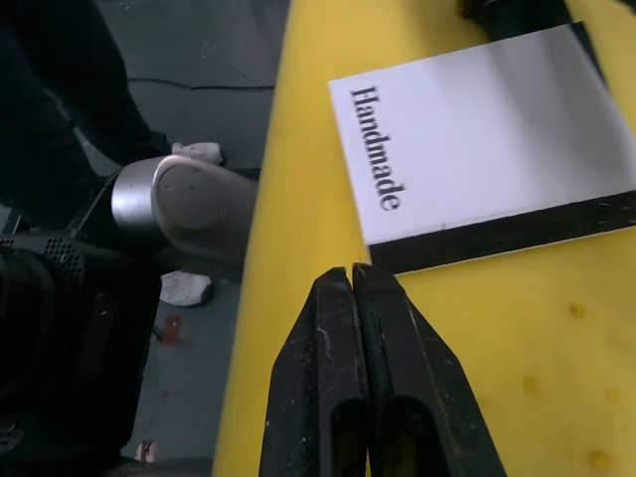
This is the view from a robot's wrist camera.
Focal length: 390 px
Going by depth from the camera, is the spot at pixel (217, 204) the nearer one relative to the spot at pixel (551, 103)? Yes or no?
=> no
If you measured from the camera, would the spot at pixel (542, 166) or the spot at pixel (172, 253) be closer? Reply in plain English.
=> Looks like the spot at pixel (542, 166).
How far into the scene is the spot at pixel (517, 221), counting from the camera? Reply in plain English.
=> 125 millimetres from the camera.
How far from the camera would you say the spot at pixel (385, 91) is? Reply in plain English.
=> The spot at pixel (385, 91) sits about 157 millimetres away.
